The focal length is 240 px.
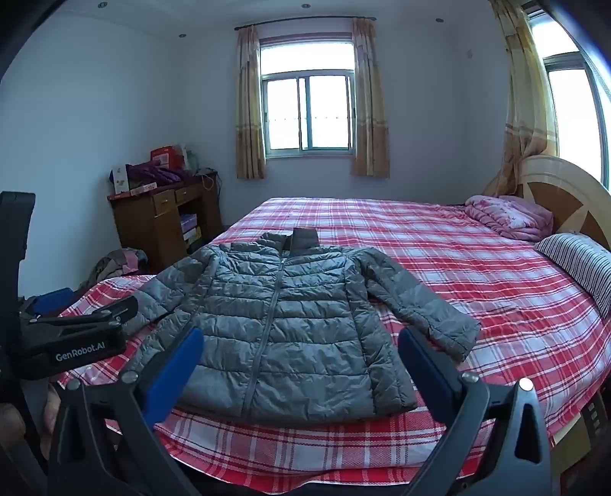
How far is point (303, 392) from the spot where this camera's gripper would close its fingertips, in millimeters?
227

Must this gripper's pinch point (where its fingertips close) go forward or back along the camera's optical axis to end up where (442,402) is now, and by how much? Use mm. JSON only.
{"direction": "back", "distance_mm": 59}

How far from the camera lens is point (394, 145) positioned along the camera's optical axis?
78.01 inches

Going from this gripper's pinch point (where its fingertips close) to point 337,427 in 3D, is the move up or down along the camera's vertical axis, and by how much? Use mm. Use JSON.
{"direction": "down", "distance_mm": 195}

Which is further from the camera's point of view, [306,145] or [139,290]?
[306,145]

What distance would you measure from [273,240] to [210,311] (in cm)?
36.5

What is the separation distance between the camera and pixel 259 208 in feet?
4.63

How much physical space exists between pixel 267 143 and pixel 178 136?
3.748 ft

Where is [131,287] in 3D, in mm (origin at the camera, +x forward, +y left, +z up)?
(560, 491, -75)

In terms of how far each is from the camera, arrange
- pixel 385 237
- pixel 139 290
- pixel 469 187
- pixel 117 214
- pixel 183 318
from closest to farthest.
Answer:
pixel 183 318, pixel 139 290, pixel 385 237, pixel 117 214, pixel 469 187

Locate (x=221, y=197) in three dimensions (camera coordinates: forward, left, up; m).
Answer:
(2.551, 0.893, 0.737)

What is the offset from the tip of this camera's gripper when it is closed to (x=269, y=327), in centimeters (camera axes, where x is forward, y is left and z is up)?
(30.8, 5.6, -9.0)

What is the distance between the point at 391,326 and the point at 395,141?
85.14 inches

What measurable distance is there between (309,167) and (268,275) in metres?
1.95

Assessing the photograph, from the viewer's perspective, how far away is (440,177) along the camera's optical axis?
6.555 ft

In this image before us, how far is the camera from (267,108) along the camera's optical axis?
2133 millimetres

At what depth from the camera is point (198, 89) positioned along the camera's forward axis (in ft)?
6.58

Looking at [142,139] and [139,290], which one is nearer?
[139,290]

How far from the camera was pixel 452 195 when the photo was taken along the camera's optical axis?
6.703 ft

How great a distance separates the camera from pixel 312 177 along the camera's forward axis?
7.574ft

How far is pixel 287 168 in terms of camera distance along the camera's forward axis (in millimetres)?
2306

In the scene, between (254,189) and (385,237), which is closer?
(385,237)

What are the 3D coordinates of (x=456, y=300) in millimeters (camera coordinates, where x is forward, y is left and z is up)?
(477, -388, -96)

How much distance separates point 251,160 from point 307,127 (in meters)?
0.68

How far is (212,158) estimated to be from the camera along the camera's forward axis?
2.35m

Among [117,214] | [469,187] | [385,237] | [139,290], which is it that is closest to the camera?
[139,290]

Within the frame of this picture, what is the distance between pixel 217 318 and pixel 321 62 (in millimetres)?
2637
